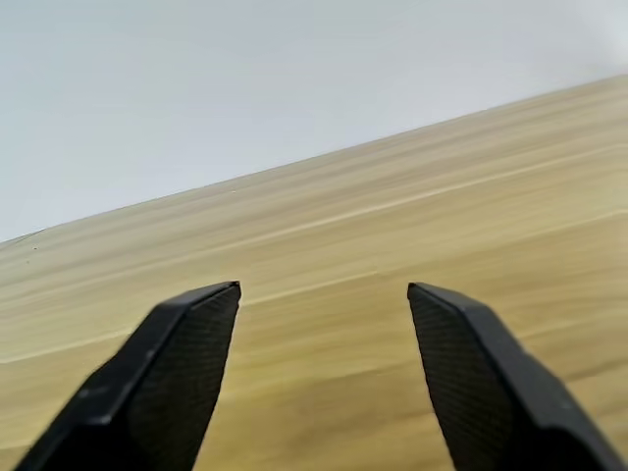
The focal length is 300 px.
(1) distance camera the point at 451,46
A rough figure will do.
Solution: ~436 mm
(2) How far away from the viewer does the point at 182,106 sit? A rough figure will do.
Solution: ~441 mm
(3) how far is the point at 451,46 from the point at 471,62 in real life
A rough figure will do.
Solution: ~39 mm
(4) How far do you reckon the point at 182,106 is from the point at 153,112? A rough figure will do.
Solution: ~44 mm
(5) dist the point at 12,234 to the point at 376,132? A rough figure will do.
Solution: ~652 mm
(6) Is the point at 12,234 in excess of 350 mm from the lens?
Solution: Yes
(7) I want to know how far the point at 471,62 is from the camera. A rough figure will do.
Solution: ~447 mm
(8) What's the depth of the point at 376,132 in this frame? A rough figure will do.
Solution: ~478 mm
